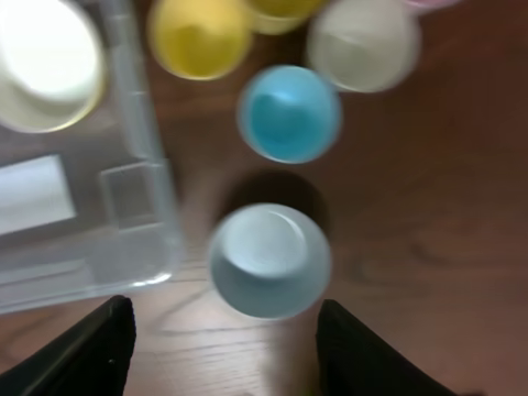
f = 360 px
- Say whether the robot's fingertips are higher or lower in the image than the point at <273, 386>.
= Higher.
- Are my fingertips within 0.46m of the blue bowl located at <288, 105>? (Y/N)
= Y.
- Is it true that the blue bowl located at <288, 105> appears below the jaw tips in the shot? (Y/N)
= N.
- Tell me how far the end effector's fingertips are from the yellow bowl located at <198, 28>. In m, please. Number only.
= 0.287
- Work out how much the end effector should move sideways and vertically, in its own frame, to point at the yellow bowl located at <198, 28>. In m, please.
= 0.022 left and 0.076 up
